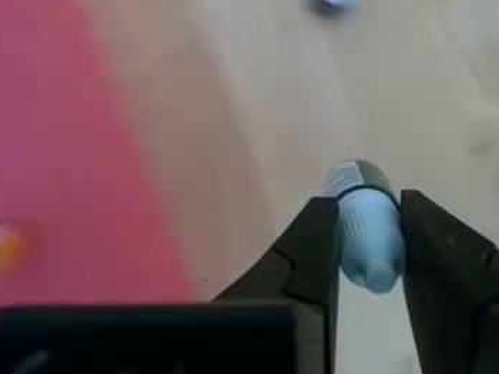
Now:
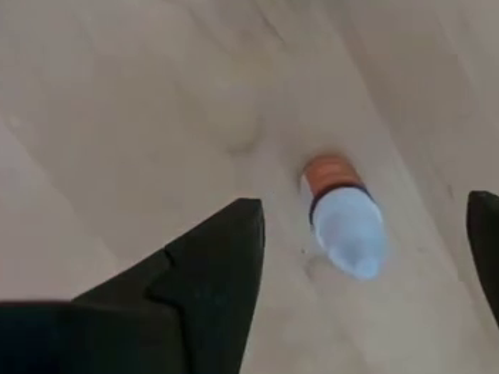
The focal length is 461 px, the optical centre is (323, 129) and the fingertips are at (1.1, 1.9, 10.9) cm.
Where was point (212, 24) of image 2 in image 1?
[481, 69]
